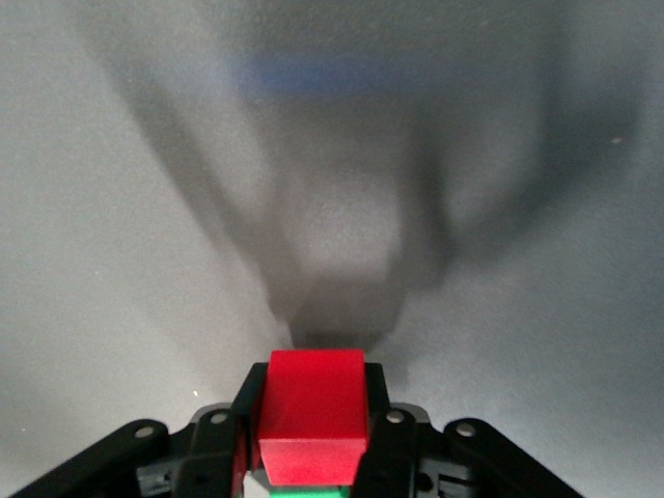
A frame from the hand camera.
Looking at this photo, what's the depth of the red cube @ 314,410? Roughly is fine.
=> 13 cm
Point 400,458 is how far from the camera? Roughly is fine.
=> 9 cm
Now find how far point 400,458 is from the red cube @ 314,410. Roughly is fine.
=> 4 cm
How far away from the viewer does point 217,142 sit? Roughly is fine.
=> 12 cm
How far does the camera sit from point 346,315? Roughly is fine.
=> 16 cm
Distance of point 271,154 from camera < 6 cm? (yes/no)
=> No
